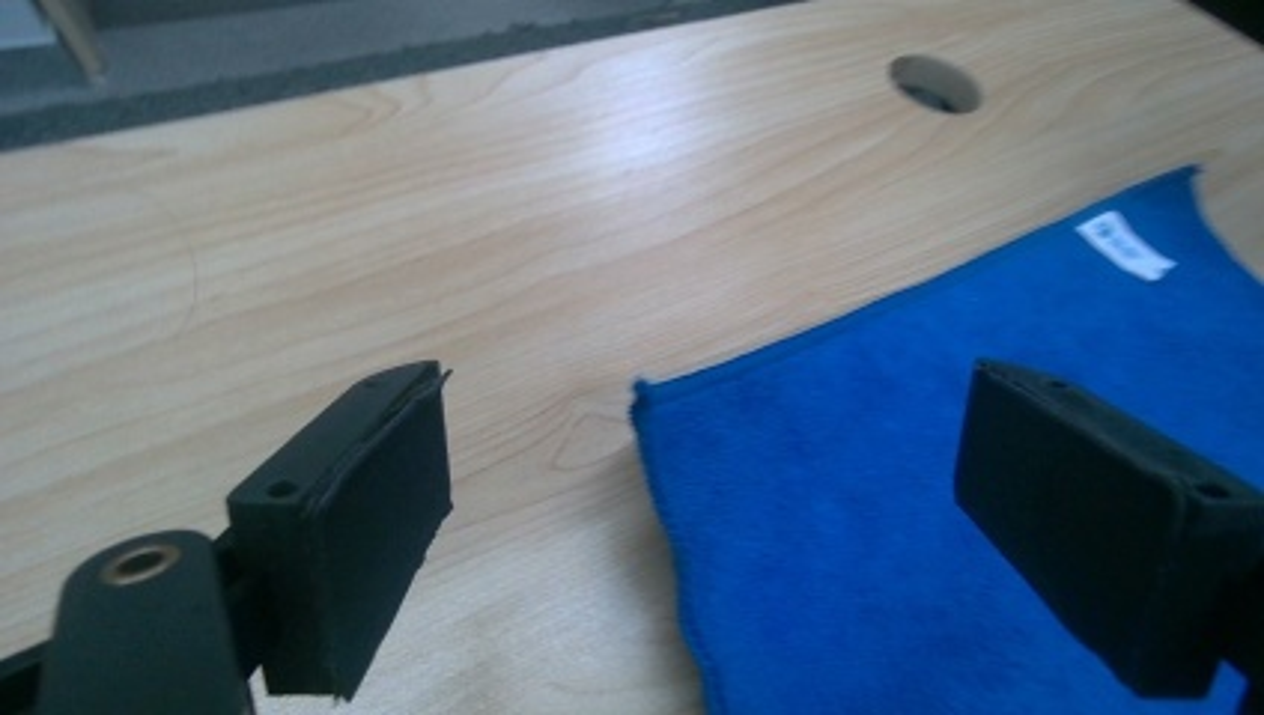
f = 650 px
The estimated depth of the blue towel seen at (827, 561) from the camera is 17.6 cm.
